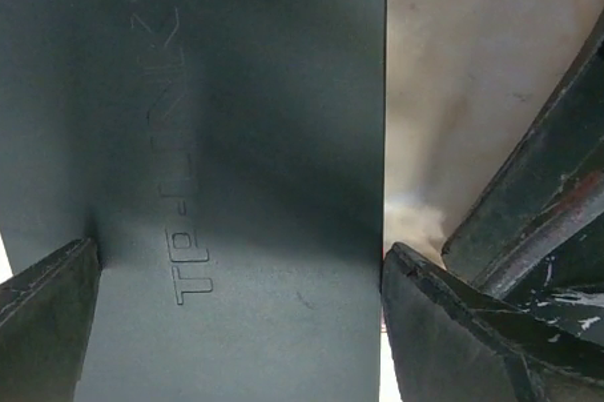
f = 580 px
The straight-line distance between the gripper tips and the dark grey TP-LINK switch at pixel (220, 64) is 5 centimetres.
